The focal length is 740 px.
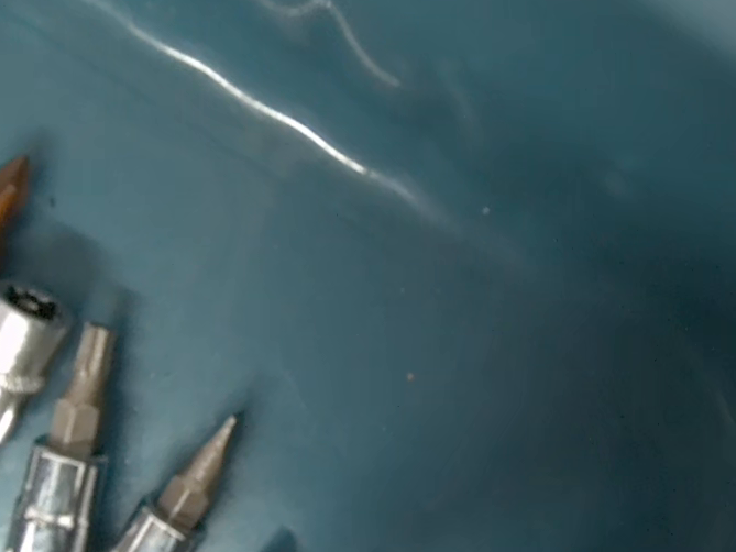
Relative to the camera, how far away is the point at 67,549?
106 millimetres

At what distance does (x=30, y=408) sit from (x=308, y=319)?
45 millimetres

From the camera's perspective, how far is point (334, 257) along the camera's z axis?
0.110 meters

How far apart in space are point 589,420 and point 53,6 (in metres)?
0.096

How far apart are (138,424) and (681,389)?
0.082 m

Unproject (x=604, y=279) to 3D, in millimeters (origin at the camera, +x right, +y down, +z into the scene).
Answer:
(34, 1, 108)

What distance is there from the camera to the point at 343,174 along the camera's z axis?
109mm

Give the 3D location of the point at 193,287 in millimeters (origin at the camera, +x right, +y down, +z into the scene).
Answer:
(-26, 2, 110)

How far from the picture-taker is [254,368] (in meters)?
0.111

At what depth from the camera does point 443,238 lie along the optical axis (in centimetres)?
10.9

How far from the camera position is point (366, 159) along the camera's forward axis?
109mm

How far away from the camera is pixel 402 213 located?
109mm

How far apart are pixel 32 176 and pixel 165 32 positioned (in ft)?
0.090

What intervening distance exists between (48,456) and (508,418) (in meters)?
0.068

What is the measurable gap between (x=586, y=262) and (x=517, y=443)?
2.7 centimetres

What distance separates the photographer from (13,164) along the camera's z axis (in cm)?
10.6

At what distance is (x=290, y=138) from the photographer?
0.109 m

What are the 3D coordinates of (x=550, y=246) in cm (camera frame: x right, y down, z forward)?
(2.6, -0.3, 10.8)
